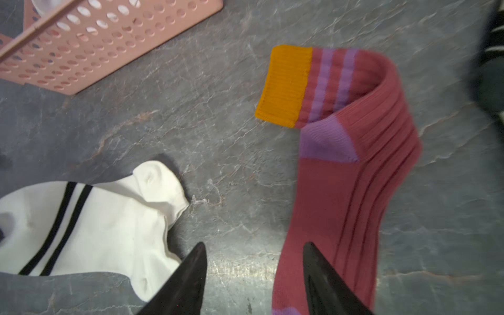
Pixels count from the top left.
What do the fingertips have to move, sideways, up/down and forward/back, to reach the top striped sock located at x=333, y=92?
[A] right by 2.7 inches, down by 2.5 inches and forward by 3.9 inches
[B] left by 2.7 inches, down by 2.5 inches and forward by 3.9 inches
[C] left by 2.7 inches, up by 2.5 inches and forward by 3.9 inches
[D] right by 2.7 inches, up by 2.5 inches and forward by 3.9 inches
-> D
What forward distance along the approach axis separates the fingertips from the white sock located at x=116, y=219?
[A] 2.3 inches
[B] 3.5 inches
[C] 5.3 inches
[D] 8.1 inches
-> B
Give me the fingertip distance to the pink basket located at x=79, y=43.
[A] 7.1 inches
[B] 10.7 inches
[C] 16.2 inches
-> B
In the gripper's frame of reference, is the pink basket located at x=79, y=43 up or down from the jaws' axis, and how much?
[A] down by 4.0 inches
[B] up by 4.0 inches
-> B
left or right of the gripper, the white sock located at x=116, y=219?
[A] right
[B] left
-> B
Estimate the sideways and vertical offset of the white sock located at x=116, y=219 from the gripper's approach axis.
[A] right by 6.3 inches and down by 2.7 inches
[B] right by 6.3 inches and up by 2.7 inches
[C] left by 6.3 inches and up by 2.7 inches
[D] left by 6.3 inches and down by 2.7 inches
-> D
